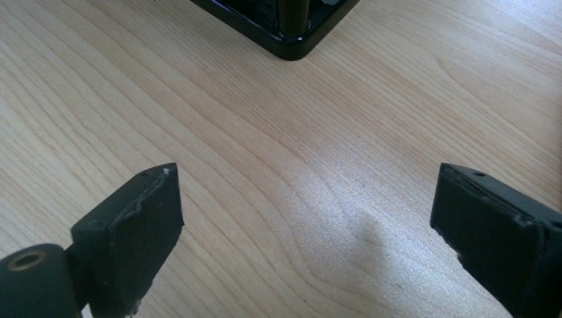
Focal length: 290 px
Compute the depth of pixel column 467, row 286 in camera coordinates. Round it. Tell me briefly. 5 inches or so.
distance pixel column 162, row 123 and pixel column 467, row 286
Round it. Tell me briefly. I'd say 6 inches.
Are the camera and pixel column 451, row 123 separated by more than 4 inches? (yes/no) Yes
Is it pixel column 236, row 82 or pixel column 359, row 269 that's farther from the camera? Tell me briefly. Pixel column 236, row 82, I'd say.
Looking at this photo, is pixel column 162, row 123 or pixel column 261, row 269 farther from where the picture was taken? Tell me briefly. I'd go with pixel column 162, row 123.
